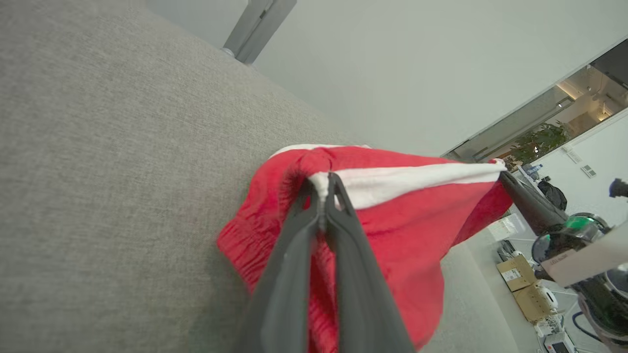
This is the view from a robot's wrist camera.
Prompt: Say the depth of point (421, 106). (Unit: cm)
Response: Close to 83.0 centimetres.

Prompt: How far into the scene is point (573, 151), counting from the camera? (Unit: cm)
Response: The depth is 272.1 centimetres.

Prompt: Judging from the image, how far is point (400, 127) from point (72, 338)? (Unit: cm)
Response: 94.4 centimetres or so.

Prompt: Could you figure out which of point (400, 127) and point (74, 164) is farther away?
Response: Point (400, 127) is the farther one.

